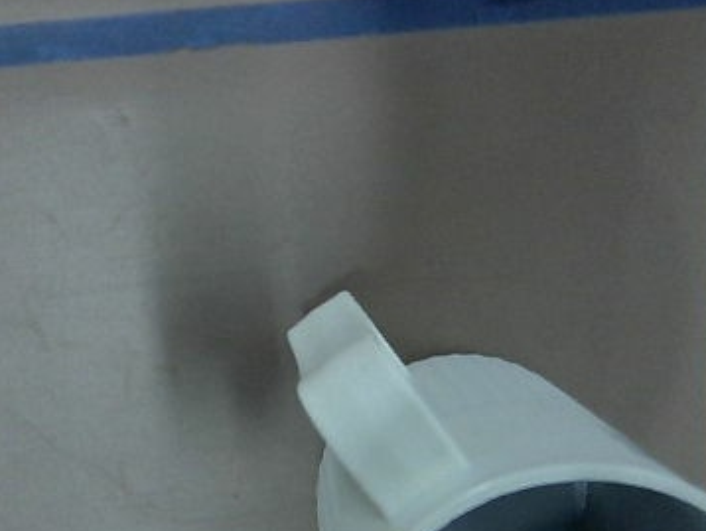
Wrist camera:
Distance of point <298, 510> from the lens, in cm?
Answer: 25.0 centimeters.
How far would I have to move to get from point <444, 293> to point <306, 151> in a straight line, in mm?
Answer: 52 millimeters.
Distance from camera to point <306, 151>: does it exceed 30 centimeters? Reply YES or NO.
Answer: NO.
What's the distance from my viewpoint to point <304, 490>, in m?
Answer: 0.249 meters.
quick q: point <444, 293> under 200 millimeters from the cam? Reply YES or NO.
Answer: NO.
